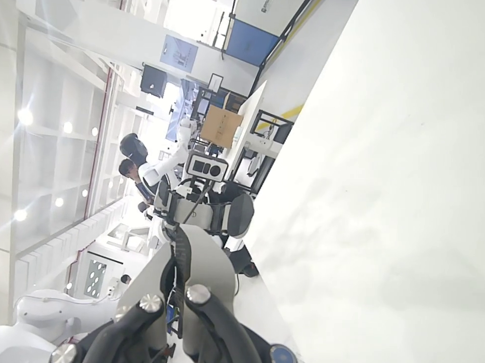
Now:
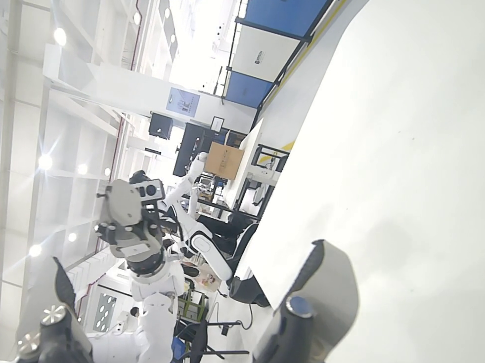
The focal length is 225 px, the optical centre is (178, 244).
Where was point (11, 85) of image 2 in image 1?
out of view
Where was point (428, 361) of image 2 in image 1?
[402, 333]
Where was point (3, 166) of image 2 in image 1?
out of view
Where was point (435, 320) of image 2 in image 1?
[414, 299]
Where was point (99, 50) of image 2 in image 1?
out of view
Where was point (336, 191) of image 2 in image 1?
[338, 171]
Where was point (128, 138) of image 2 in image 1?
[117, 93]
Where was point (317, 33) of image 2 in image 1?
out of view
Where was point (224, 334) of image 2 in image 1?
hidden
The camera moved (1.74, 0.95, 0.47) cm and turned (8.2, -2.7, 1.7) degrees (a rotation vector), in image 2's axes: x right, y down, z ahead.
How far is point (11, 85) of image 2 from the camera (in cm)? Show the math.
Same point in image 1: out of view, so can't triangulate
Estimated depth ≈ 302.3 cm
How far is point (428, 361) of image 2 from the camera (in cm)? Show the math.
Same point in image 1: (402, 333)
Lens distortion: small
With the camera's turn undone = (402, 333) rotated by (-8.2, 2.7, -1.7) degrees = (445, 371)
Disparity in x = 445 - 428 = 17 px
Pixels from centre = 445 - 178 = 267 px
Depth = (focal length * move right - pixels from centre * move ahead) / disparity = (225 * 1.74 - 267 * 0.47) / 17 = (391.5 - 125.49) / 17 = 266.01 / 17 = 15.6 cm
